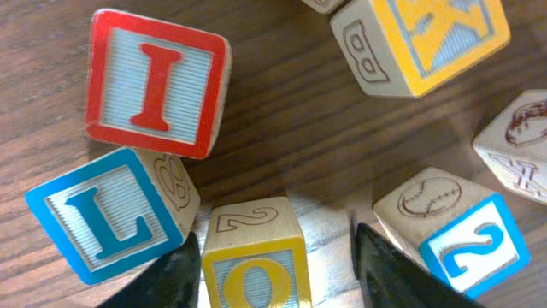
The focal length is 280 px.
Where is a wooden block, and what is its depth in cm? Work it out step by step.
Position in the image: (114, 210)
Edge pixels: (95, 160), (142, 262)
Span in the image = √((142 − 95)² + (262 − 160)²) = 112 px
Physical span ≈ 2.9 cm
Depth = focal length × physical span ÷ span in the image = 280 × 2.9 ÷ 112 = 7.2 cm
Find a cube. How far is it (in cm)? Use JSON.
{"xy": [413, 41], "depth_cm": 6.9}
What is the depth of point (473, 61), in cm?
7.1
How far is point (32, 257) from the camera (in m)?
0.10
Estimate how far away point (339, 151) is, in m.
0.10
